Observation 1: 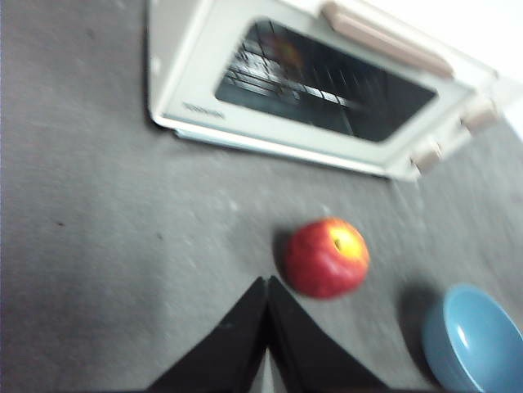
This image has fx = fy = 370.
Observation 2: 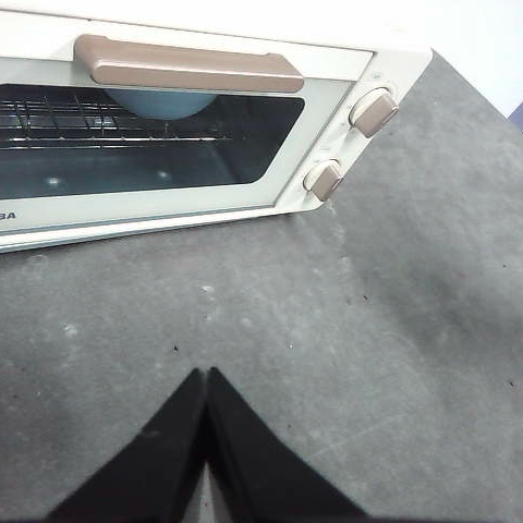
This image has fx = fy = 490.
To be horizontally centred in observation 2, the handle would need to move right.
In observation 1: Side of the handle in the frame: right.
